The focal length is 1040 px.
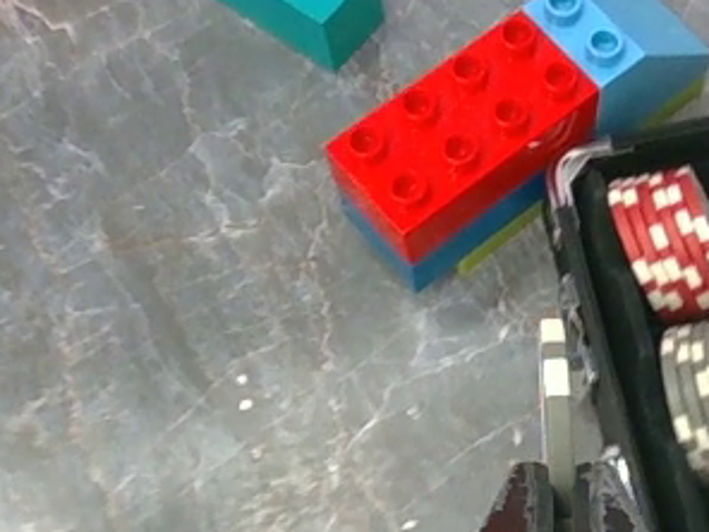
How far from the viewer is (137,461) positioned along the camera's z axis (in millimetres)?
287

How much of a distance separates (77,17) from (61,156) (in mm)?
48

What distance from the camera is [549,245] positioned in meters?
0.297

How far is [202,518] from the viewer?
0.915ft

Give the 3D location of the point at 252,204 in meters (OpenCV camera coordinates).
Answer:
(-0.027, -0.017, 0.314)

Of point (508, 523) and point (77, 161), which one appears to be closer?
point (508, 523)

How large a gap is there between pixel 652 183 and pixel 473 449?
0.085 metres

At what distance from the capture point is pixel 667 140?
0.267 metres

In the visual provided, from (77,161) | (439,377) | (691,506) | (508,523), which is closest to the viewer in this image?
(508,523)

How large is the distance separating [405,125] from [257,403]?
0.282 feet

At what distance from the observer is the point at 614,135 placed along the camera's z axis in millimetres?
270

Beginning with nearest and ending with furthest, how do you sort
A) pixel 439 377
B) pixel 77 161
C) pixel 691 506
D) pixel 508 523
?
pixel 508 523, pixel 691 506, pixel 439 377, pixel 77 161

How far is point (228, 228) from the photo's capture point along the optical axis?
312mm

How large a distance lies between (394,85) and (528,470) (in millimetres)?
209

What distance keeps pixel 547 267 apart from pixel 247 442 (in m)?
0.096

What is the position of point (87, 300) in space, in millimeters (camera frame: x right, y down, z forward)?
(-71, 11, 309)

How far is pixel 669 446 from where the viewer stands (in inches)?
8.97

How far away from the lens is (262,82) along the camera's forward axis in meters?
0.331

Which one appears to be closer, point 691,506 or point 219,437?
point 691,506

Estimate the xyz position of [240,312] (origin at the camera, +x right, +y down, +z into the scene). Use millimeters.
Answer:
(-30, 14, 301)

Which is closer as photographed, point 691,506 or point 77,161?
point 691,506

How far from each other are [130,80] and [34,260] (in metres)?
0.062

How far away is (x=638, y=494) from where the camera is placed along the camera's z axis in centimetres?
23.1
